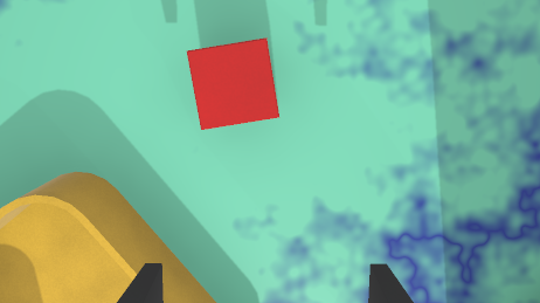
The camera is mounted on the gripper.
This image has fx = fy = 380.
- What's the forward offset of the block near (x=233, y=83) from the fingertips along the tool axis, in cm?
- about 4 cm
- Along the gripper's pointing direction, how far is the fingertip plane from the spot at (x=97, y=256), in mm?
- about 69 mm
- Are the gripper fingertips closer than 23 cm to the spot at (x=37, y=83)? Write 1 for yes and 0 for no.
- 1
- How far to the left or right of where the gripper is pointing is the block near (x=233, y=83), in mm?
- 13 mm left
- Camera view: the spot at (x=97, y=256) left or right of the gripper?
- left
